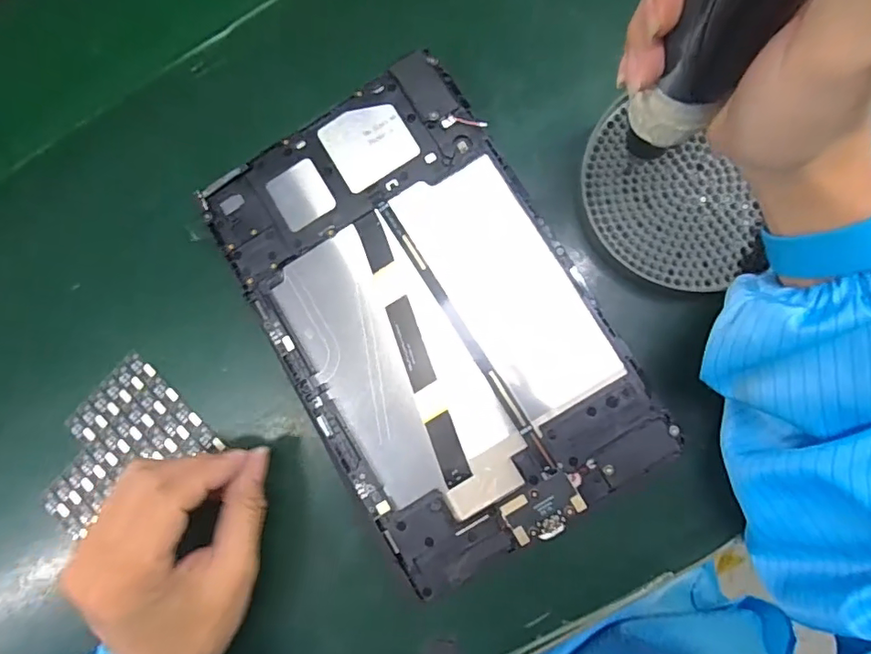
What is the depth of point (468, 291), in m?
0.264
